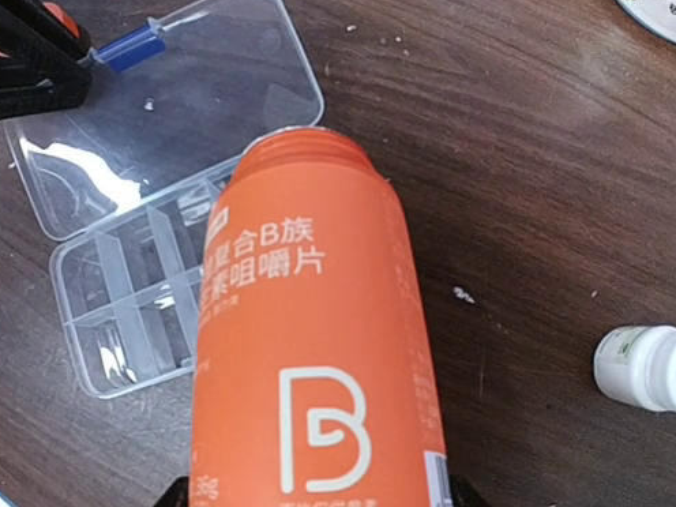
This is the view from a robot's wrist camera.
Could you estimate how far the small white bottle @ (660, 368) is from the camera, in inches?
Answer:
around 4.5 in
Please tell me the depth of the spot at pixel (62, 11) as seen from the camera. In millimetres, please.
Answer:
around 190 mm
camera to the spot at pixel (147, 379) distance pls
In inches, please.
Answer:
around 6.4 in
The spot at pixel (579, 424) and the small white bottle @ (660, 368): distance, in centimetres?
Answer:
around 5.2 cm
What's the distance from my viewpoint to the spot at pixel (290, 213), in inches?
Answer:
around 3.7 in
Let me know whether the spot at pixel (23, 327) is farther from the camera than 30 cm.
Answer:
no
